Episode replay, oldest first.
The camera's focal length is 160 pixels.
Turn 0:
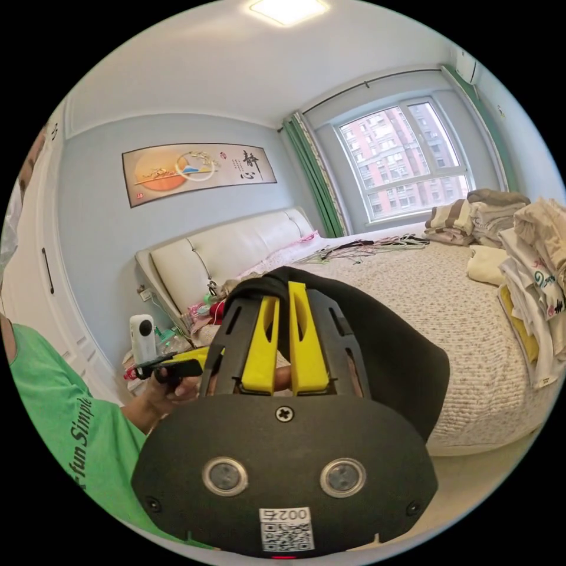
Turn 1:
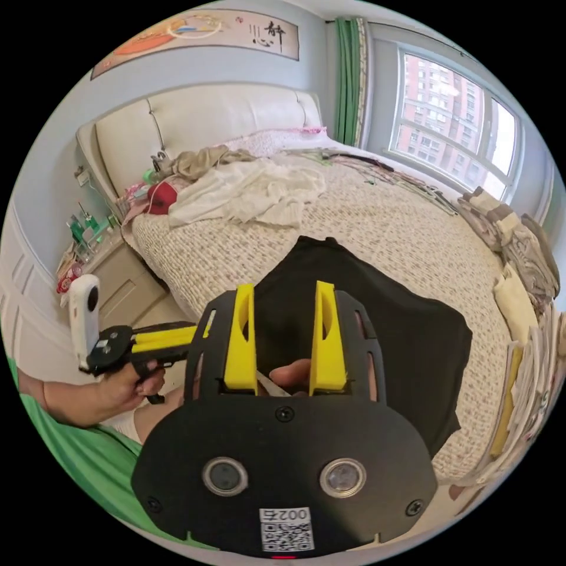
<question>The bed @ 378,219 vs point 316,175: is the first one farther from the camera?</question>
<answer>No.</answer>
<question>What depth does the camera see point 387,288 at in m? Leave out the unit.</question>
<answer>0.338</answer>
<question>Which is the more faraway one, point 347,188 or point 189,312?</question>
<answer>point 347,188</answer>
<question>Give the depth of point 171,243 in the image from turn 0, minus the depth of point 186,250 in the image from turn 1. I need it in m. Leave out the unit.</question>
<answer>0.993</answer>
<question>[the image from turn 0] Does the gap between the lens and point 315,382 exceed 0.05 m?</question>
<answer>Yes.</answer>
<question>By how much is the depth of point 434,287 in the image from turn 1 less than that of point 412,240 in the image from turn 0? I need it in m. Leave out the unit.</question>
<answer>0.837</answer>
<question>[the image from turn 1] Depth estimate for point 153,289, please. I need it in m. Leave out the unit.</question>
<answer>1.055</answer>
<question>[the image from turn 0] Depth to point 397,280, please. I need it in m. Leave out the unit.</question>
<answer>0.781</answer>
